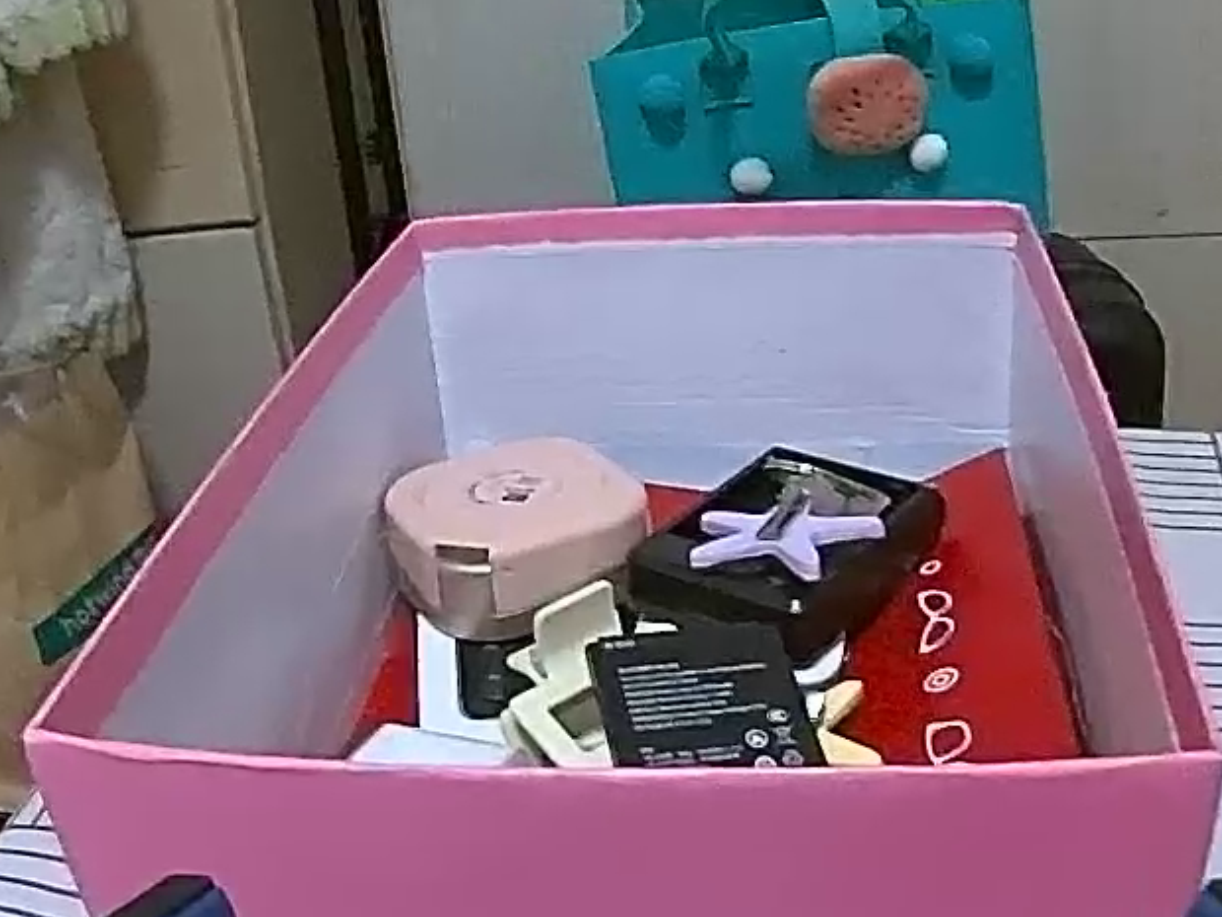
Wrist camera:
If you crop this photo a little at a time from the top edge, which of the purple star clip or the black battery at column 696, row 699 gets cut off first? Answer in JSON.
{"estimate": "the purple star clip"}

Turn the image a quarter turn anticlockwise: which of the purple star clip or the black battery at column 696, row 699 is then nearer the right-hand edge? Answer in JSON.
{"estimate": "the black battery"}

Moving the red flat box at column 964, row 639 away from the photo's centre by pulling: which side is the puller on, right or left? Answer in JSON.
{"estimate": "right"}

